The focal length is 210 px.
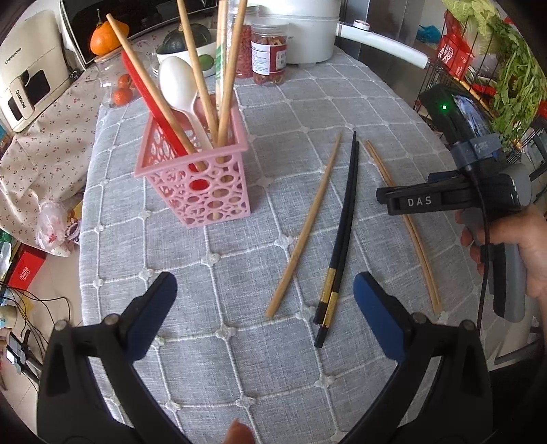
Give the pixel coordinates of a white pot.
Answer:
[301,30]

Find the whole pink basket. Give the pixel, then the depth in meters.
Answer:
[198,181], 0.146 meters

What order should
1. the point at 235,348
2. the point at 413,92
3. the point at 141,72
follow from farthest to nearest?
the point at 413,92 → the point at 235,348 → the point at 141,72

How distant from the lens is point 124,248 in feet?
0.635

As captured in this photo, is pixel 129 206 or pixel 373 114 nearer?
pixel 129 206

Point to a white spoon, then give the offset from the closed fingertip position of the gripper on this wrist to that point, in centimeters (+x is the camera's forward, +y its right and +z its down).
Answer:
(179, 88), offset (0.4, -6.7, -13.4)

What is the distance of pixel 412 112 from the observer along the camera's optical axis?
0.944 feet

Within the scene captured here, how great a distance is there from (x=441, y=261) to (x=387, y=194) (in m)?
0.123

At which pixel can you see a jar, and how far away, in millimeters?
(268, 54), 252 millimeters

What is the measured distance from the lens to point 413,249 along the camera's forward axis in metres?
0.184

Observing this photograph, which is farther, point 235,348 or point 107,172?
point 107,172

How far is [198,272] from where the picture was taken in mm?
183

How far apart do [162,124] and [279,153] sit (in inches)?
5.49

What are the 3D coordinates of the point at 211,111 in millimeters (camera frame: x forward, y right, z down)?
(150, -42, -82)

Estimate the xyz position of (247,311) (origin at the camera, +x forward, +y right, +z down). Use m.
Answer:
(0.168, -0.015, 0.083)

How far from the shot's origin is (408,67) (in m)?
0.739

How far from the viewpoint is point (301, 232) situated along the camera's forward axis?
0.193 meters

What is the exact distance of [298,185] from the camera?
0.223m

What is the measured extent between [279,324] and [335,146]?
0.687 feet

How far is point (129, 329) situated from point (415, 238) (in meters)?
0.252

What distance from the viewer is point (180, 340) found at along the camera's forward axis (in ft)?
0.505
